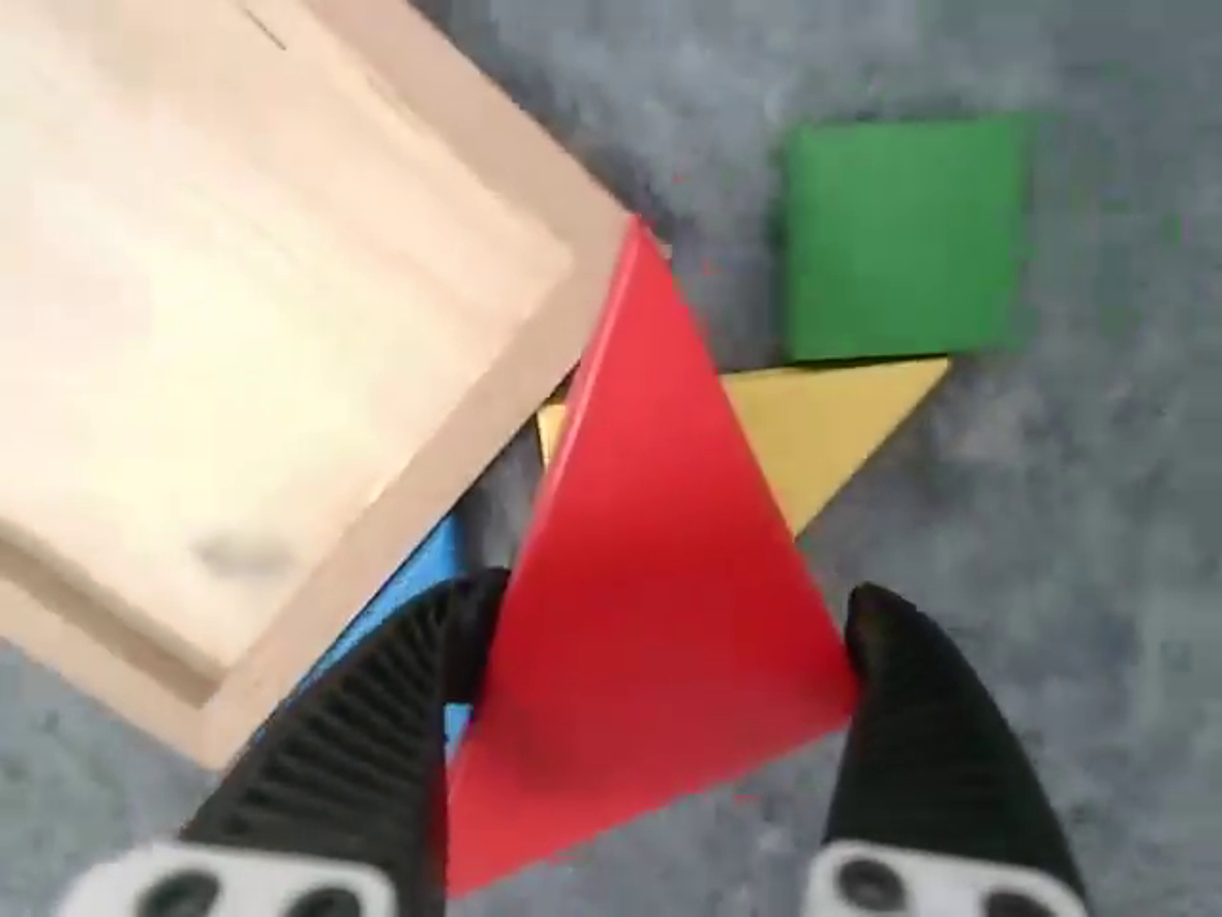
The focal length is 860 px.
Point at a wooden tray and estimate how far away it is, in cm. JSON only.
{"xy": [302, 268], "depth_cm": 14.2}
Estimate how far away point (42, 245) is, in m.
0.139
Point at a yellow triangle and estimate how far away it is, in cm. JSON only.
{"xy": [812, 421], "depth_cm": 14.2}
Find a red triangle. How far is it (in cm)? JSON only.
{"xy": [669, 654], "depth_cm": 11.5}
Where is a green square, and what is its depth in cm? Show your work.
Position in the image: (902, 211)
Edges: (786, 240), (1020, 236)
Span in the image = sqrt((1020 - 786)^2 + (240 - 236)^2) = 234 px
True span ≈ 3.7 cm
Depth = focal length * true span / span in the image = 860 * 3.7 / 234 = 13.6 cm
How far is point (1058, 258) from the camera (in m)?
0.149
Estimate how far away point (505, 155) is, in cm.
13.2
